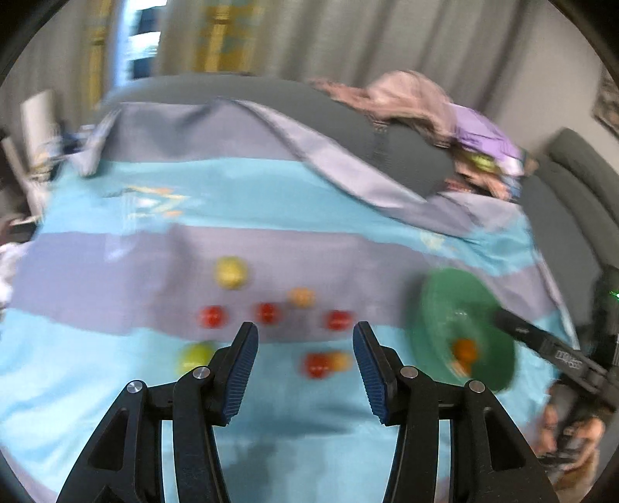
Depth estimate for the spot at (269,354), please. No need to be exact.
about 26 cm
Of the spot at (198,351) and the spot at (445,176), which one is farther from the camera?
the spot at (445,176)
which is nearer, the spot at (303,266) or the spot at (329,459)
the spot at (329,459)
